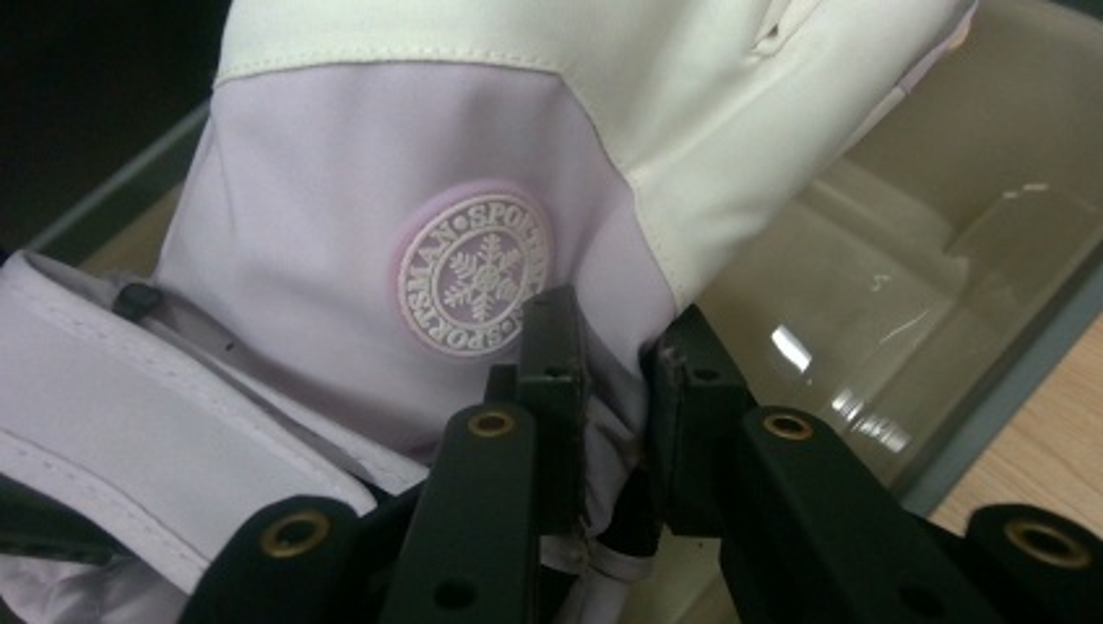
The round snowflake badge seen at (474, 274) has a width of 2 cm.
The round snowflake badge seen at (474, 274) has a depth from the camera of 8 cm.
